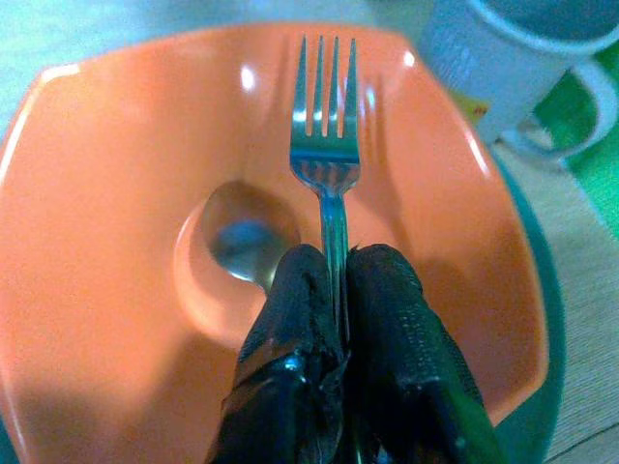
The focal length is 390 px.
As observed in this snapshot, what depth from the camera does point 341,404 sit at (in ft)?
0.223

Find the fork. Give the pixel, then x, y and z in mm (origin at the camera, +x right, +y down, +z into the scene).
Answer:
(327,144), at (6, -29, 133)

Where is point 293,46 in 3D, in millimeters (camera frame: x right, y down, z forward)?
(-7, -74, 159)

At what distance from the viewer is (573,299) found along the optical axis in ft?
0.663

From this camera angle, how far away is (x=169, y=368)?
5.75 inches

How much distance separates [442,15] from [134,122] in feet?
0.452

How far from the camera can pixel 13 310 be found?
11.6 cm

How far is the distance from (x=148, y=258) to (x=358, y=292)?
11.9 centimetres

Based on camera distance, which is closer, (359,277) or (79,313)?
(359,277)

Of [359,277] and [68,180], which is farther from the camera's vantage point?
[68,180]

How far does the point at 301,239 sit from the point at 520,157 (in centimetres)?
14.3

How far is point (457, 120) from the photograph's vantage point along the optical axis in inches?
6.10

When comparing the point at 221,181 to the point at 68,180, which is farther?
the point at 221,181

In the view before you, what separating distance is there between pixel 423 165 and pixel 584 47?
0.262 feet

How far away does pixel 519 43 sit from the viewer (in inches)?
6.05

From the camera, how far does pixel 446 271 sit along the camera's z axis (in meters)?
0.153

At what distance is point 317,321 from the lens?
0.223ft

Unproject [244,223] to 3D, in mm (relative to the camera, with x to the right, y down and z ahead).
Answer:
(-29, -2, 170)
